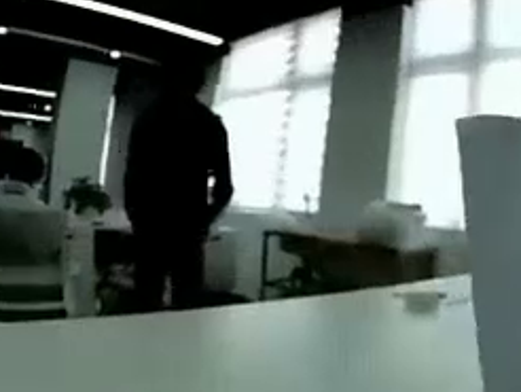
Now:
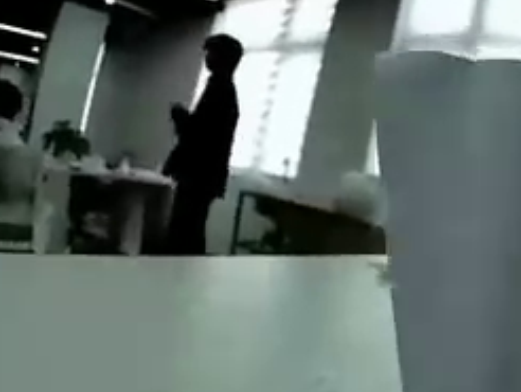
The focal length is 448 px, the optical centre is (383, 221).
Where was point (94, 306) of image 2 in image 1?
[134, 363]
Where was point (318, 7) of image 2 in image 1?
[322, 41]
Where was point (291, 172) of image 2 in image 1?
[312, 207]
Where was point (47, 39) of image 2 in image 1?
[57, 96]
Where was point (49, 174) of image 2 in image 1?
[73, 232]
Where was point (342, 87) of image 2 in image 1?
[352, 118]
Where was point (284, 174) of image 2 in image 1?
[306, 210]
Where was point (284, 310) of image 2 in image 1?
[318, 350]
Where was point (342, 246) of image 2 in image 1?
[373, 277]
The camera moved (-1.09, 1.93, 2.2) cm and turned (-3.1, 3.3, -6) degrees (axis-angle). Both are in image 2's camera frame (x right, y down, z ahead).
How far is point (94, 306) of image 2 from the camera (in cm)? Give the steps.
Same point in image 1: (134, 363)
Lens distortion: too large to triangulate
Estimated depth: about 52.9 cm
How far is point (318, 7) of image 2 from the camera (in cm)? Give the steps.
Same point in image 1: (322, 41)
Lens distortion: too large to triangulate
Estimated depth: about 350.1 cm
